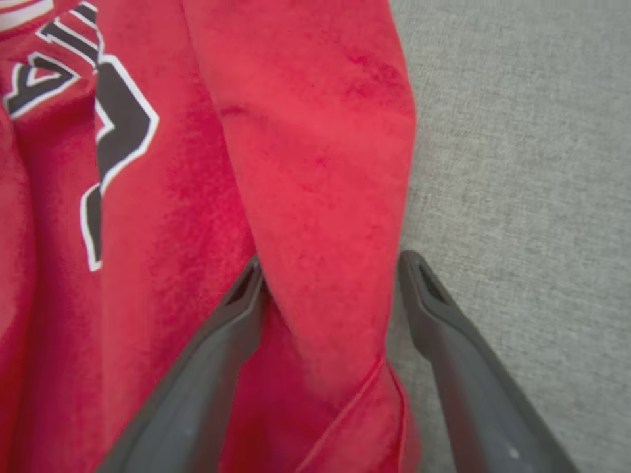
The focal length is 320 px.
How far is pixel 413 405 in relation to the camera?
3.37 inches

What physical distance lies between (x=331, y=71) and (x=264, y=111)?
2.4 cm

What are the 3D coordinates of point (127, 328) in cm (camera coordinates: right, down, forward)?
(-5.2, 2.6, 9.0)

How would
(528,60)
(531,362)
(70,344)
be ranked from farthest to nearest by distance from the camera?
1. (528,60)
2. (70,344)
3. (531,362)

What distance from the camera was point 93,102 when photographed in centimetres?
13.7

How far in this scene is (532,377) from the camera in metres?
0.084

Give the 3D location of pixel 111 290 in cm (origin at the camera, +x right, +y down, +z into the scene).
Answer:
(-5.9, 1.6, 9.4)

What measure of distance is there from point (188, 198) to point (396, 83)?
0.243 feet

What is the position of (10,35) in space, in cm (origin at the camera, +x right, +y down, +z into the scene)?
(-14.4, -9.5, 14.7)

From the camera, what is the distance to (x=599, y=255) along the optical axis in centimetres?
9.4

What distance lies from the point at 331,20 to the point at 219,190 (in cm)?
6.3

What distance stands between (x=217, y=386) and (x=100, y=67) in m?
0.115

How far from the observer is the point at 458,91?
127 millimetres

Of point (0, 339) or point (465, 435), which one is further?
point (0, 339)

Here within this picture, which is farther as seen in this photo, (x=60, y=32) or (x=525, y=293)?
(x=60, y=32)

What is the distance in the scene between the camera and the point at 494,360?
0.067m

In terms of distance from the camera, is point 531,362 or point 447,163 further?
point 447,163

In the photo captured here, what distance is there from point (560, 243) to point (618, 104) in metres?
0.069

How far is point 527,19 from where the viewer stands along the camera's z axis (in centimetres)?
14.4

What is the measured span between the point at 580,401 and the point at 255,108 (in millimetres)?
118

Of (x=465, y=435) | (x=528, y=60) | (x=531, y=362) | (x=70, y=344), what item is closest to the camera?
(x=465, y=435)

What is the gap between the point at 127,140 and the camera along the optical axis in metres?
0.104

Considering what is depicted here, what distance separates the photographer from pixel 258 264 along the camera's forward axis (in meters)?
0.098
